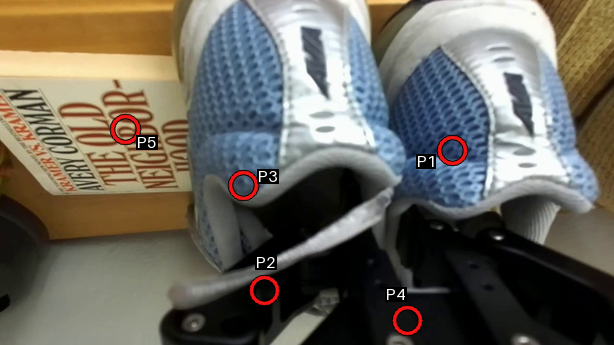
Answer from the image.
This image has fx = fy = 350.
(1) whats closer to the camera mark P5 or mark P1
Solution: mark P1
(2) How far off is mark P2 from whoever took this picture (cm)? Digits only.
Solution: 9.6
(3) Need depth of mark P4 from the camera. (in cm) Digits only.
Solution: 7.4
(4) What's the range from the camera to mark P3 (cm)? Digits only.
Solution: 9.2
